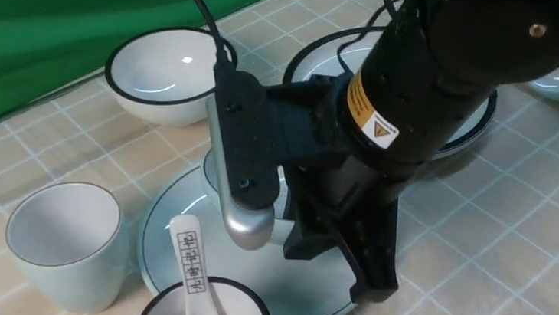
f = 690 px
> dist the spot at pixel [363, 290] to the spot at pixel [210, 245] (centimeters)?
17.0 cm.
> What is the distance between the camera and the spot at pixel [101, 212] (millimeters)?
471 mm.
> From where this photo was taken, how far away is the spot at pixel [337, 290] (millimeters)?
472 mm.
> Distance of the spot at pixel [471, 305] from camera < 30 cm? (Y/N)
N.
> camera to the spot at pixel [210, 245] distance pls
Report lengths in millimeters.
511 mm.
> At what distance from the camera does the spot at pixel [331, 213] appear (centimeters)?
37.8 cm.
